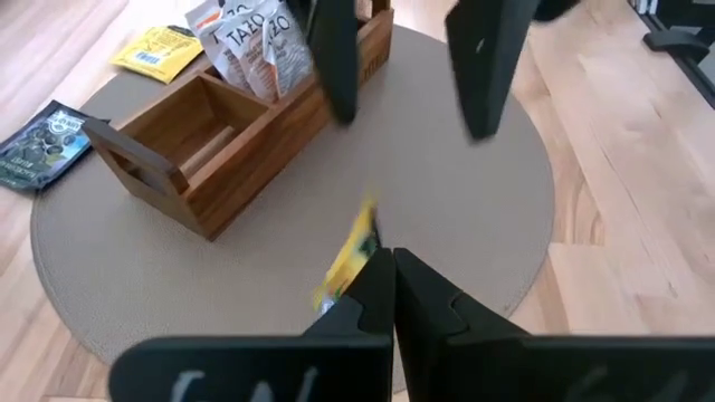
1. Camera-wise, pixel [582, 92] or pixel [172, 126], which is closer?
pixel [172, 126]
2. More than 9.6 cm between the camera and pixel [93, 374]?
Yes
3. Quick one: depth of pixel [387, 245] (cm)?
23.4
4. Pixel [93, 374] and pixel [608, 319]: distance (cm)?
28.6
5. camera to pixel [141, 289] distance pls
[cm]
21.0
6. Pixel [239, 41] — depth (cm)?
23.1
7. Is the camera more than 10 cm away from pixel [608, 319]?
Yes
